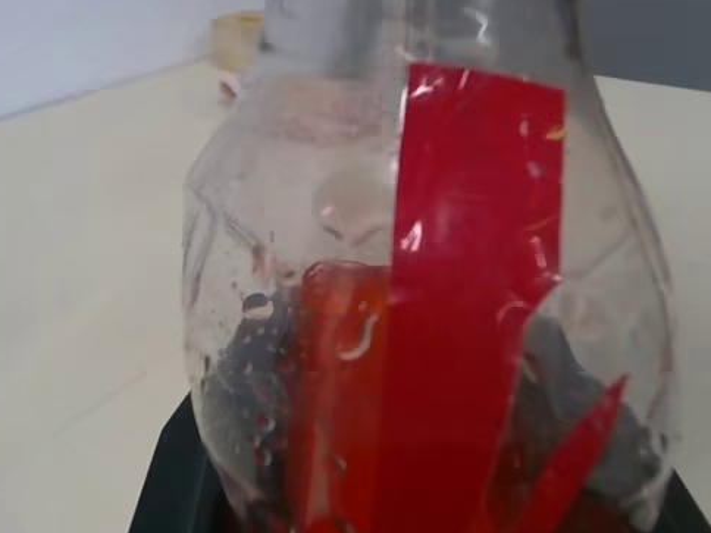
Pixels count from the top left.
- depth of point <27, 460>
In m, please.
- Approximately 0.221 meters.
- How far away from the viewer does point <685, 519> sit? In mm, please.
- Approximately 68 millimeters.
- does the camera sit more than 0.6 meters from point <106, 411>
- No.
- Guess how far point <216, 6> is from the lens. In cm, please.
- Approximately 71.0 centimeters.
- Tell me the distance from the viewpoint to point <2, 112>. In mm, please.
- Approximately 550 millimeters.
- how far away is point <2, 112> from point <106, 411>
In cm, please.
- Approximately 44.7 centimeters.
